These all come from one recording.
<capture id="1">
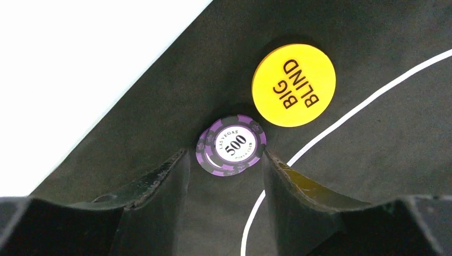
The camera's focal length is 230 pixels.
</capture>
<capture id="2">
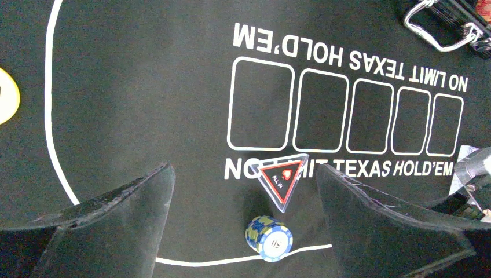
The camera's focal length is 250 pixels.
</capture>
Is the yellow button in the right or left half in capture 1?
right
